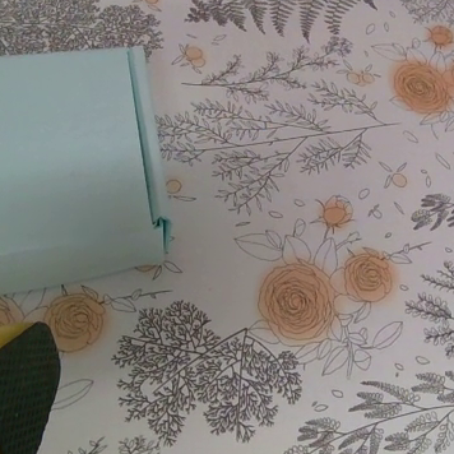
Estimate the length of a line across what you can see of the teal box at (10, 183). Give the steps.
True size ~ 10.9 cm
Endpoints: (1, 57), (18, 290)
Size in the image = sqrt((18 - 1)**2 + (290 - 57)**2) = 234 px
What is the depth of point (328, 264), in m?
0.26
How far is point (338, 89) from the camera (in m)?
0.32
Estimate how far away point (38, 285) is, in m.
0.23
